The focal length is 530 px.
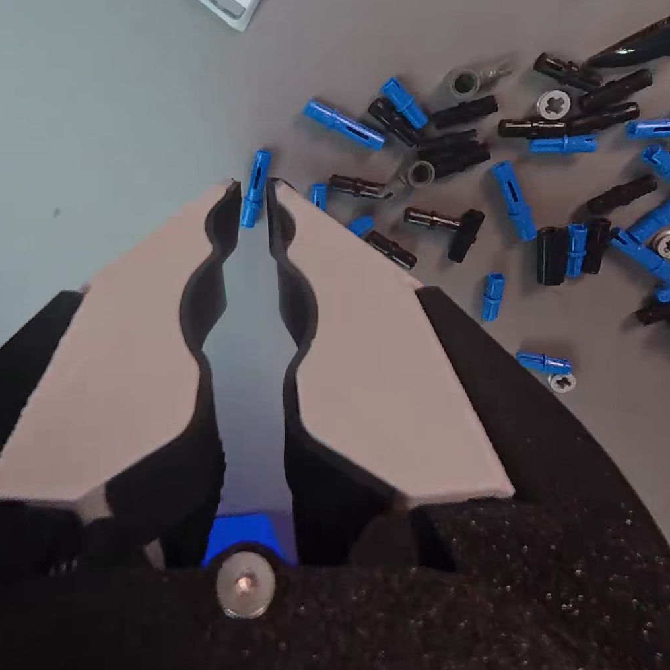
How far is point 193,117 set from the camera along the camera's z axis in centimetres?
14.3

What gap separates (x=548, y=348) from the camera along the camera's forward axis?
0.184 meters

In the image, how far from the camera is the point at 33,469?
0.216ft

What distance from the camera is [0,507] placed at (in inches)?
2.45

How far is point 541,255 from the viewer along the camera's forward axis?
16.1 cm

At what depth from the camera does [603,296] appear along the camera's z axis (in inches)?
6.83

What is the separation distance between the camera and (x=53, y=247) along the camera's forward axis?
0.543 feet
